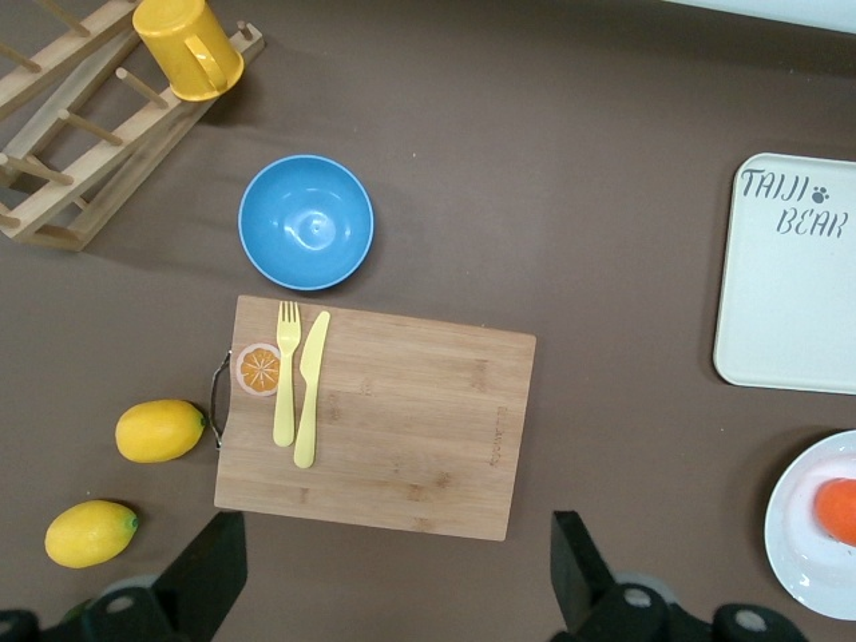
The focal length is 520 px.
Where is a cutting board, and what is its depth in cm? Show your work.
Pixel: (381, 416)
Edge pixels: (231, 401), (521, 439)
Span in pixels = √((521 − 231)² + (439 − 401)²) = 292 px
Actual span ≈ 32.4 cm
Distance from the camera = focal length × actual span ÷ span in pixels = 520 × 32.4 ÷ 292 = 57.7 cm
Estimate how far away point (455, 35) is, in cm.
56.6
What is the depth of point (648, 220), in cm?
58.7
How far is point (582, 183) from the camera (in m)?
0.581
